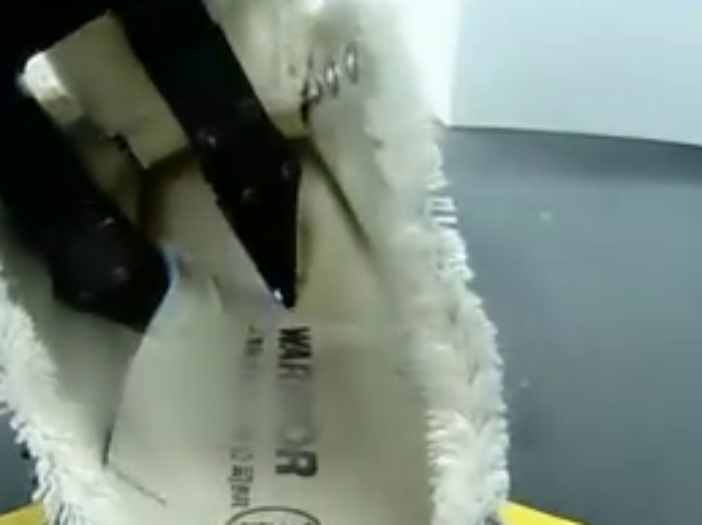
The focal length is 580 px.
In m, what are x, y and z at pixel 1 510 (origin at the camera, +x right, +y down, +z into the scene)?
(-0.082, 0.058, 0.108)

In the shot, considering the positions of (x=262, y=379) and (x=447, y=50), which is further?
(x=447, y=50)

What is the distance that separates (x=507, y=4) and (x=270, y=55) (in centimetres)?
27.0

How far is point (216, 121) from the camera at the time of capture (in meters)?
0.126

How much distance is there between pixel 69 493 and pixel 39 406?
1.9 centimetres

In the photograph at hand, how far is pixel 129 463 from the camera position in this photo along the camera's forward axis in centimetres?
10.4

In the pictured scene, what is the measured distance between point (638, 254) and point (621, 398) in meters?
0.106

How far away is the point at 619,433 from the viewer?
14.8 cm

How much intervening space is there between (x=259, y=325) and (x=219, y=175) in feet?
0.123

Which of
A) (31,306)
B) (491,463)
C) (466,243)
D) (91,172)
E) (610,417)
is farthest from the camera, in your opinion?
(466,243)

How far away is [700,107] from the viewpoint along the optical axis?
395 mm

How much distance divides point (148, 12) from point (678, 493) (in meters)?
0.176

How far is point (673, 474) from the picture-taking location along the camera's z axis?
0.134 m

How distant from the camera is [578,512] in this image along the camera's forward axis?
124 mm

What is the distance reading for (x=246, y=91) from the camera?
0.126 m

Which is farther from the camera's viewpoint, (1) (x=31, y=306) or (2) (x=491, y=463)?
(1) (x=31, y=306)

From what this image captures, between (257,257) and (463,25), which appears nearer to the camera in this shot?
(257,257)

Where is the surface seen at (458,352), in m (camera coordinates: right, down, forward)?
(0.017, 0.014, 0.089)

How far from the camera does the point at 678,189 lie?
1.054 feet

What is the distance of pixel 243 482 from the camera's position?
4.05 inches

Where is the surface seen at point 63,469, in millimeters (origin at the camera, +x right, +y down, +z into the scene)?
(-47, 34, 83)

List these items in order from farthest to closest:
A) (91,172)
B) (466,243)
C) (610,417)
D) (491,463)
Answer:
(466,243) → (610,417) → (91,172) → (491,463)

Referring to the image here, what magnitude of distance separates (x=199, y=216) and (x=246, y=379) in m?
0.048
